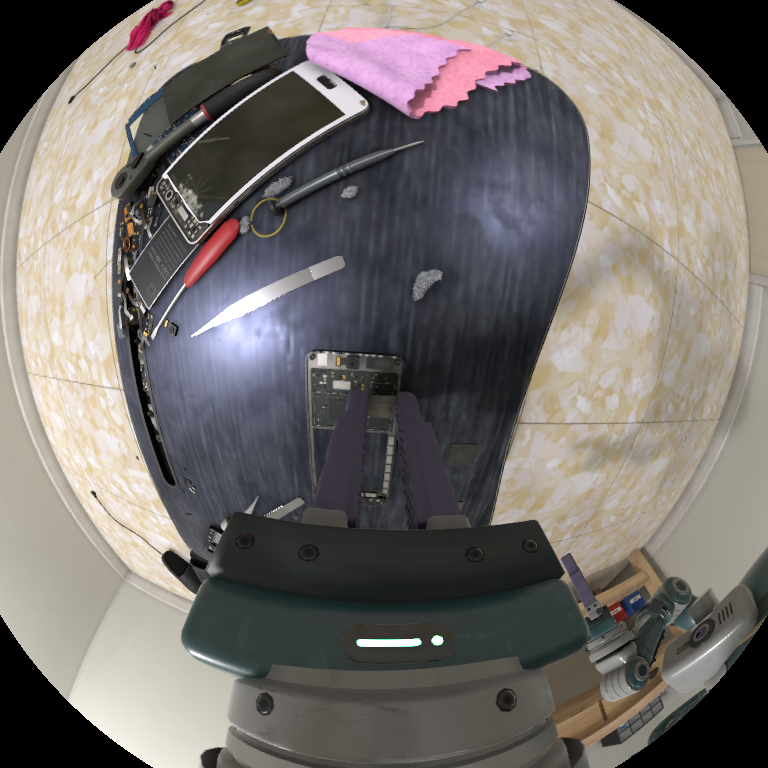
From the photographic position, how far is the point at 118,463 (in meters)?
0.57

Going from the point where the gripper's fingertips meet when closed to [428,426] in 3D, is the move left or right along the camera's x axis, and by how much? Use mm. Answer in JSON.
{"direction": "right", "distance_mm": 22}

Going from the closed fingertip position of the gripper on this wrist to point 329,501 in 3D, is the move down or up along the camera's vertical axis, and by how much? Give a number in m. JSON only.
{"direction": "down", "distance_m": 0.024}

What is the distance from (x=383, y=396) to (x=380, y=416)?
0.046 feet

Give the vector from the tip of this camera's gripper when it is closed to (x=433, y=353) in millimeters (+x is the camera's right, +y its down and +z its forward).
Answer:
(35, -32, 11)

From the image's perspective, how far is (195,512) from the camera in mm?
242

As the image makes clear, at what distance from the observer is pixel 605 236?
375mm

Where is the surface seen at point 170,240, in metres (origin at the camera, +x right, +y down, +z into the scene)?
(-0.160, -0.107, 0.137)

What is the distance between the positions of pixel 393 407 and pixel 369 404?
15mm

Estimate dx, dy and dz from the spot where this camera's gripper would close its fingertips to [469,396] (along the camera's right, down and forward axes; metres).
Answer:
(0.064, -0.003, 0.024)

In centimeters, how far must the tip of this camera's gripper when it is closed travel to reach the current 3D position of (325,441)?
6.5

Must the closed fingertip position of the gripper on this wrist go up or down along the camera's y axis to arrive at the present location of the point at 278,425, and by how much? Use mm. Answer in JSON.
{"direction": "down", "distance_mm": 20}

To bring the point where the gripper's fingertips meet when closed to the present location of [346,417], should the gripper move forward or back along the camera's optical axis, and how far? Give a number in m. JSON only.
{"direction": "back", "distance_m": 0.040}

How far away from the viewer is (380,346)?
177 mm

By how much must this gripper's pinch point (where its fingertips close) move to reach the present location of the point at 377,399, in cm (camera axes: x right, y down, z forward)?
(-0.3, -0.2, -0.2)

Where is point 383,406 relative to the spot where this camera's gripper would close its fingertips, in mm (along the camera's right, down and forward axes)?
(1, 2, -1)

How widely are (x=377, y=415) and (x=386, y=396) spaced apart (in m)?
0.01

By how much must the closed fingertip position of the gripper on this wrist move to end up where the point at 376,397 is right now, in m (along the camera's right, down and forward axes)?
(-0.003, -0.004, -0.003)

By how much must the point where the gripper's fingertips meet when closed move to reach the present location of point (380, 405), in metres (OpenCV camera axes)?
(-0.001, 0.001, -0.001)

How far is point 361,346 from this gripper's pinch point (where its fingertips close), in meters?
0.04
